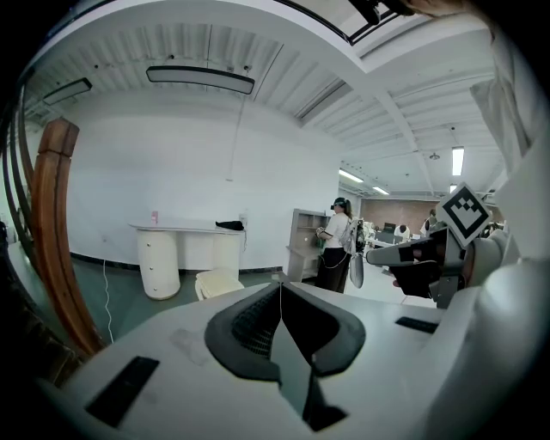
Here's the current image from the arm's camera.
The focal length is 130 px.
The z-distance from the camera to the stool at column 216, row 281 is 0.8 m.
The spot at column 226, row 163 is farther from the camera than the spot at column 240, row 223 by 0.3 m.
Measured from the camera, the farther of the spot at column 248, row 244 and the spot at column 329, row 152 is the spot at column 329, row 152.
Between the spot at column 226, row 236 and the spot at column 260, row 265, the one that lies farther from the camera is the spot at column 260, row 265.
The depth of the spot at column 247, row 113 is 1.5 m.
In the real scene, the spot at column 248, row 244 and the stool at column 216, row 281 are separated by 0.9 m, point to point.
